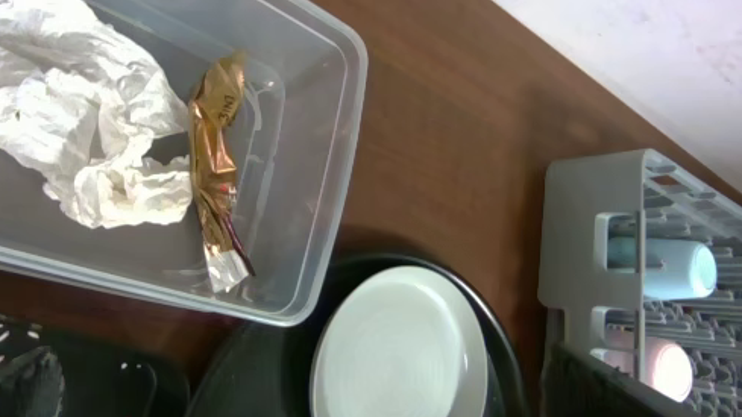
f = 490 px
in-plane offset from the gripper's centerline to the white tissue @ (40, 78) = Left: 14 cm; up: 1 cm
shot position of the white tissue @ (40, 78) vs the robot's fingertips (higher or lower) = Higher
